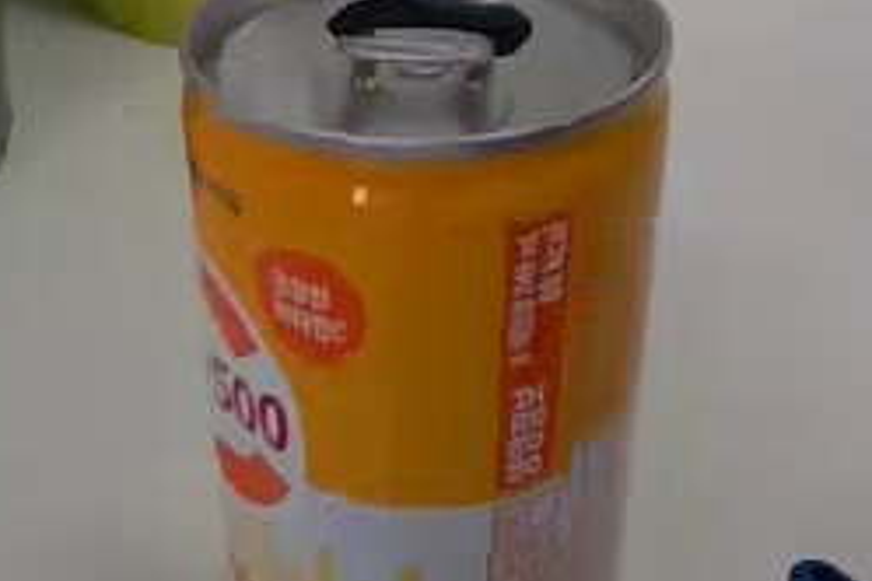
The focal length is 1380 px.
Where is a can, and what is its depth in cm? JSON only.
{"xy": [428, 236], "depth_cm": 13.1}
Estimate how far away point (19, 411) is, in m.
0.301
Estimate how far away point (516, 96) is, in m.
0.142
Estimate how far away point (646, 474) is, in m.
0.274
